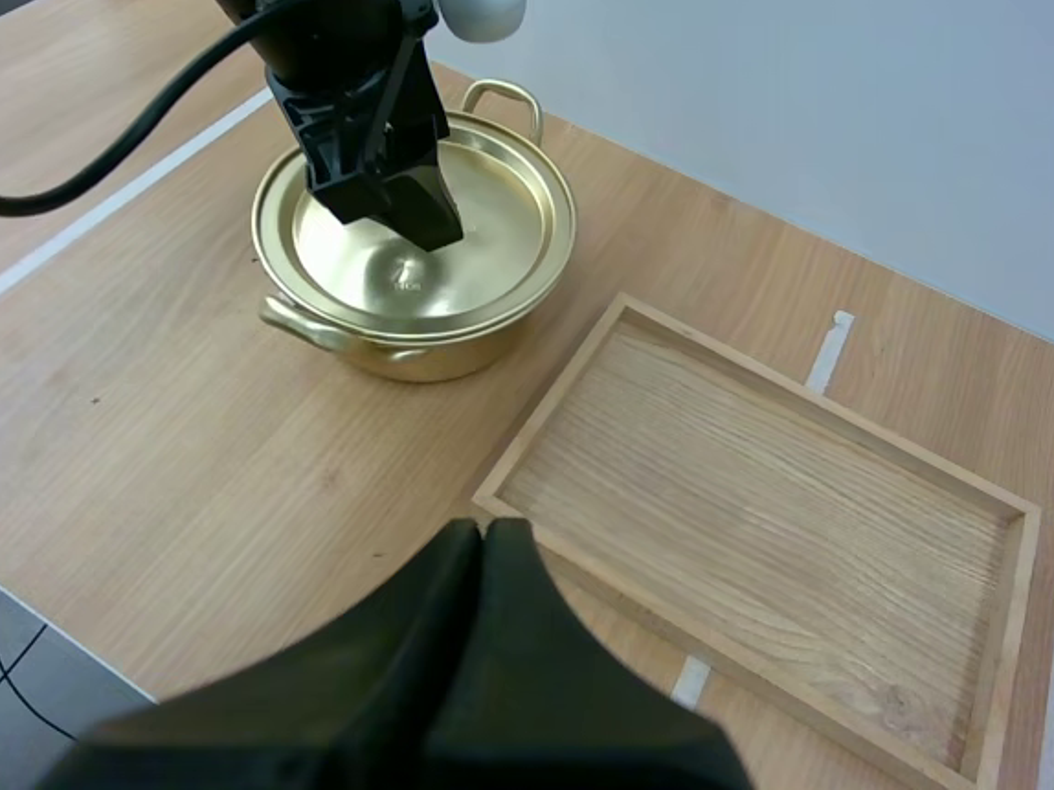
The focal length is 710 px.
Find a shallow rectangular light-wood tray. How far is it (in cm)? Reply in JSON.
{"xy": [843, 570], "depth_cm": 36.1}
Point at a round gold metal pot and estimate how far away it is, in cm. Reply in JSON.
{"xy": [414, 316], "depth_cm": 34.6}
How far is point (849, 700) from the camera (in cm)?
32.6
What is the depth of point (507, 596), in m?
0.09
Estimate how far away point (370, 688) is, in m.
0.06
